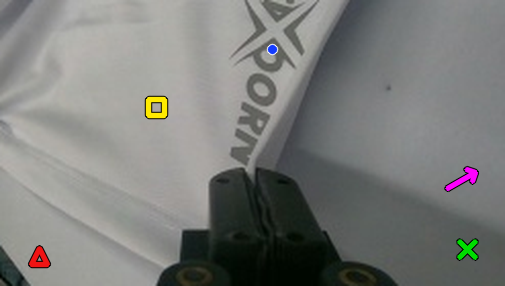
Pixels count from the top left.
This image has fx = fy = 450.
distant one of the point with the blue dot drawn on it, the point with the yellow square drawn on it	the point with the yellow square drawn on it
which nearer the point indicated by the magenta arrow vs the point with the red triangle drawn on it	the point indicated by the magenta arrow
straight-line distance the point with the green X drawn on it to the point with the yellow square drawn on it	11.1 cm
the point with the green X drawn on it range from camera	9.7 cm
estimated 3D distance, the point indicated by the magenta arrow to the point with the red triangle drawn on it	15.7 cm
